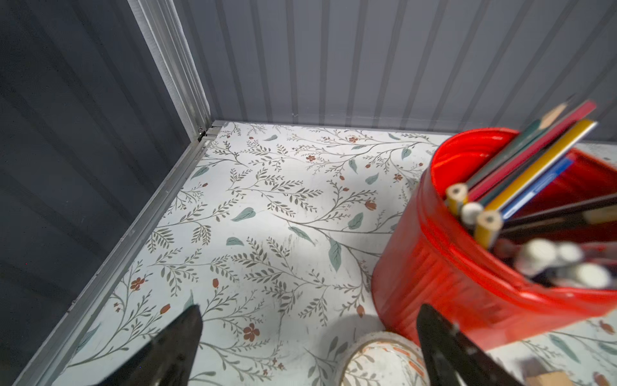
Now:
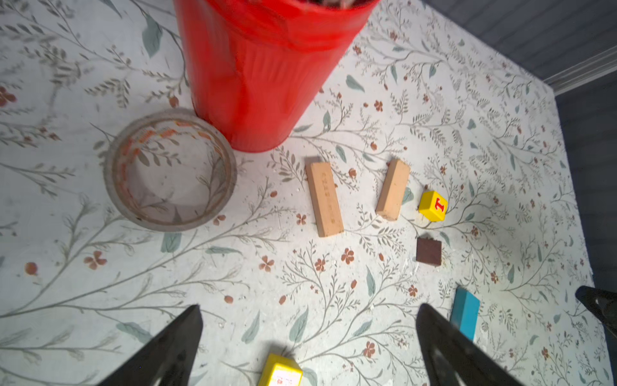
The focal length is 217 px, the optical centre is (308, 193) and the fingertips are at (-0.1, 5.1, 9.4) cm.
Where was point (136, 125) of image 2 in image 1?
[348, 352]
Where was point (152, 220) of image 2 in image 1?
out of view
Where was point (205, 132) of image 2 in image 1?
[404, 349]
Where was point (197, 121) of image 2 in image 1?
[396, 339]
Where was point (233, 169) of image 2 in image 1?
out of view
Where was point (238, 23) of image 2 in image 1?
[514, 301]
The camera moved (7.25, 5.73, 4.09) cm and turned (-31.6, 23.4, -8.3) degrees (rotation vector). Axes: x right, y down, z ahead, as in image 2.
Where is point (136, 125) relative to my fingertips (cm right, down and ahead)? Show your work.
In image 1: (348, 352)
Lens distortion: small
With the camera's turn undone = (348, 352) rotated by (31.6, -23.4, 8.3) degrees = (245, 209)
Shift in x = 245 - 136 = 109 px
Pixels from centre = 245 - 308 = -63 px
Depth = (focal length * move right - pixels from centre * move ahead) / shift = (217 * 7.25 - (-63) * 4.09) / 109 = (1573.25 - (-257.67)) / 109 = 1830.92 / 109 = 16.8 cm
Right of the camera ~ -13.4 cm
Down from the camera ~ -4.9 cm
Offset = (right, down, depth) - fingertips = (-13.4, -4.9, 16.8) - (-0.1, 5.1, 9.4) = (-13.3, -10.0, 7.4) cm
Between the fingers? no
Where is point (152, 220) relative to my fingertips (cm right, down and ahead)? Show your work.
In image 1: out of view, so can't triangulate
Estimated depth ~ 16.4 cm
Right of the camera = (x - centre x) * depth / focal length = (152 - 308) * 16.4 / 217 = -11.8 cm
Down from the camera = (y - centre y) * depth / focal length = (220 - 193) * 16.4 / 217 = 2.0 cm
Offset = (right, down, depth) - fingertips = (-11.8, 2.0, 16.4) - (-0.1, 5.1, 9.4) = (-11.7, -3.1, 7.0) cm
Between the fingers? no
